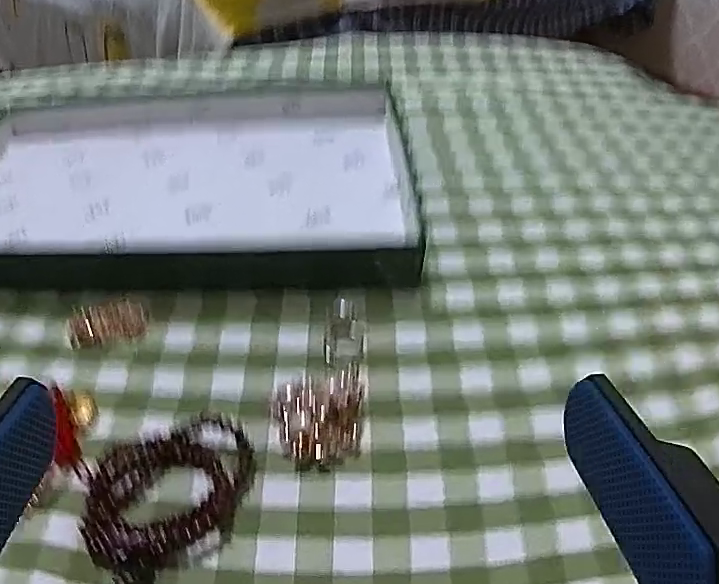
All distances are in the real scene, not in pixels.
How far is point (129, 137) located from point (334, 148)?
17.0 cm

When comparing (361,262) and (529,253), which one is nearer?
(361,262)

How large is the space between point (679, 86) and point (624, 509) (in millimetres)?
1882

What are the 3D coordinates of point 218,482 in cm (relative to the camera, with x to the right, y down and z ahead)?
(-5.5, 7.8, 23.7)

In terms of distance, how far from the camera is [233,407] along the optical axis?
27.2cm

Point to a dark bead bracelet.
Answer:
(168, 492)

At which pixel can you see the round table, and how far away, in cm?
(663, 267), 34.3 cm

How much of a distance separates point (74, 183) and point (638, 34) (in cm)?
174.0

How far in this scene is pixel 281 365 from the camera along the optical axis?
0.292 m

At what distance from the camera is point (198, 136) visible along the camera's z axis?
0.459 meters

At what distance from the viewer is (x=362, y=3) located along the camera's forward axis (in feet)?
2.631

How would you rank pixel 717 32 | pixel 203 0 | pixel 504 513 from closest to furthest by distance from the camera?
pixel 504 513, pixel 203 0, pixel 717 32

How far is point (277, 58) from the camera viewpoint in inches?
24.67

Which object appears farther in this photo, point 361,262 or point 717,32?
point 717,32

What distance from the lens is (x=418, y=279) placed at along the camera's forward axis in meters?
0.322

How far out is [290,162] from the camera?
0.429 meters

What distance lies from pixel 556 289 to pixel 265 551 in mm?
207

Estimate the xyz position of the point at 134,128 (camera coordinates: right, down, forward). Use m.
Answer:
(-0.183, -0.131, 0.467)

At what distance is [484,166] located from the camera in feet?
1.409
